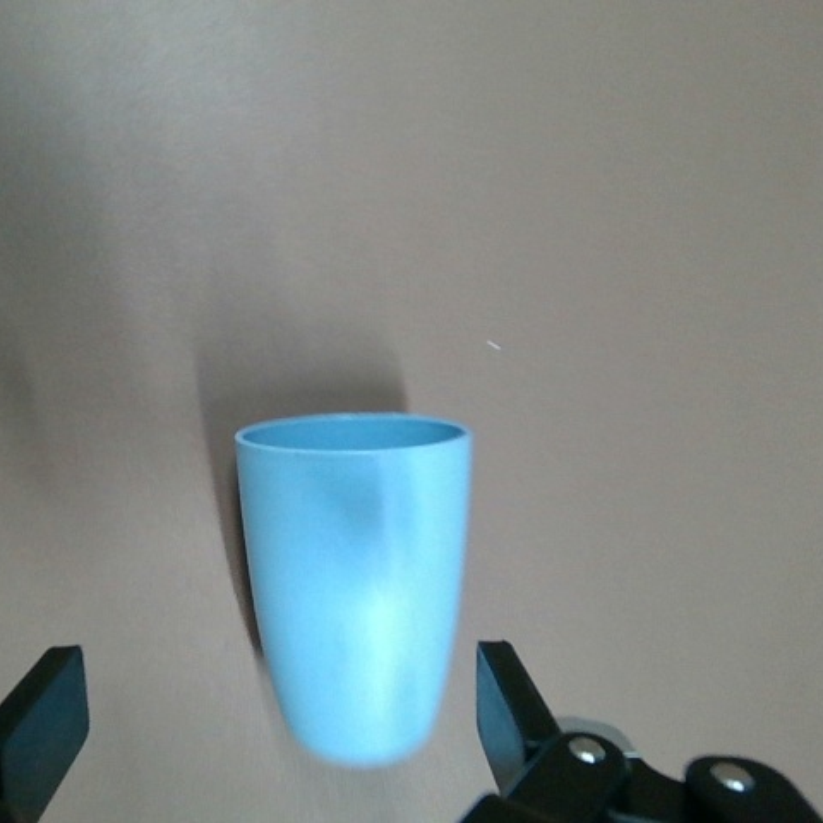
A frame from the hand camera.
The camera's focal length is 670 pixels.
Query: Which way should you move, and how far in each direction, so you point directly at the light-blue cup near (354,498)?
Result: Centering the claw on the light-blue cup means moving it 2.1 centimeters right and 2.5 centimeters up.
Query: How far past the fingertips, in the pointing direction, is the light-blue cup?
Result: Projected onto the approach axis, the distance from the fingertips to the light-blue cup comes to 6.2 centimeters.
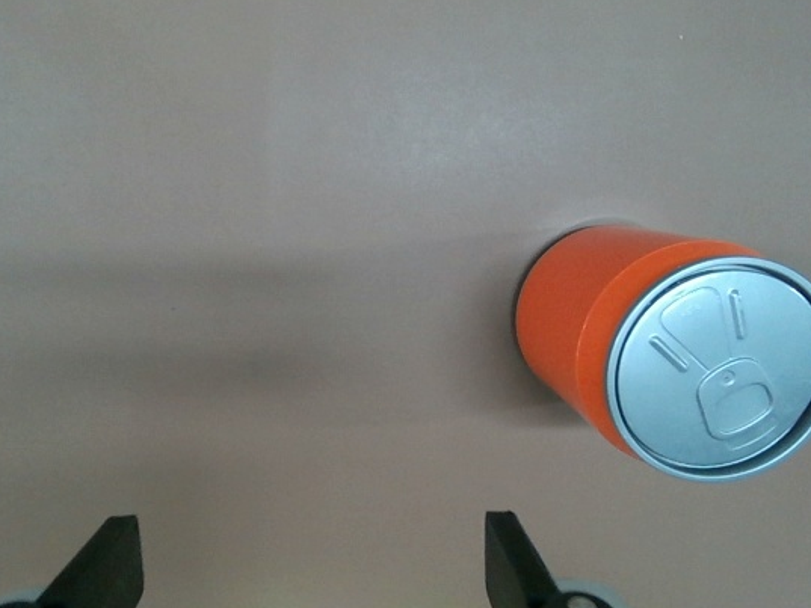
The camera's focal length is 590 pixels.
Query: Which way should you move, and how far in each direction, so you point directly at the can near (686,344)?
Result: Centering the claw on the can near (686,344) means moving it 24.6 centimeters right and 0.6 centimeters up.
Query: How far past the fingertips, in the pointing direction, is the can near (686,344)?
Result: Projected onto the approach axis, the distance from the fingertips to the can near (686,344) comes to 24.1 centimeters.
